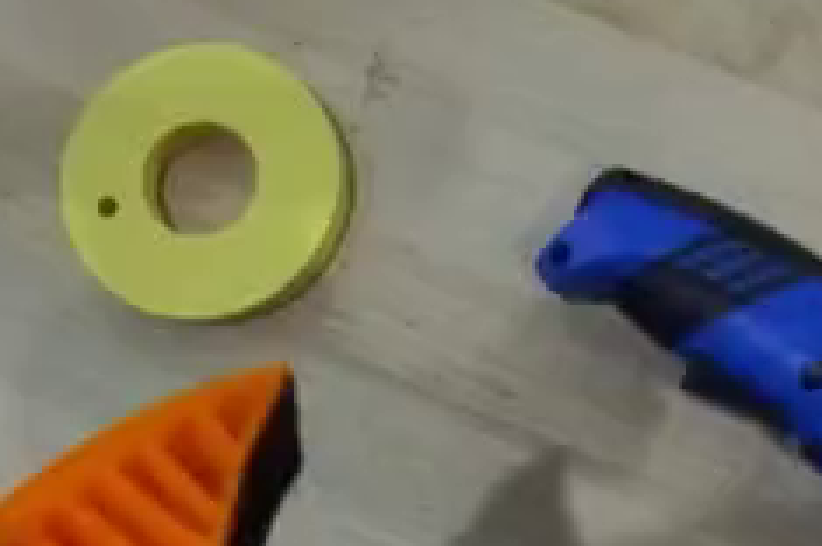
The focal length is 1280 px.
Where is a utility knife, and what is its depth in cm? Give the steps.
Location: (753, 330)
Endpoints: (716, 402), (800, 248)
Size in the image = √((800 - 716)² + (402 - 248)²) = 175 px
Real size ≈ 5.2 cm
Depth = focal length · real size / size in the image = 1280 · 5.2 / 175 = 38.0 cm
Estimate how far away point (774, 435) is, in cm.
40.0
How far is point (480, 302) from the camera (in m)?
0.410
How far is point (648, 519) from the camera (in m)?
0.398
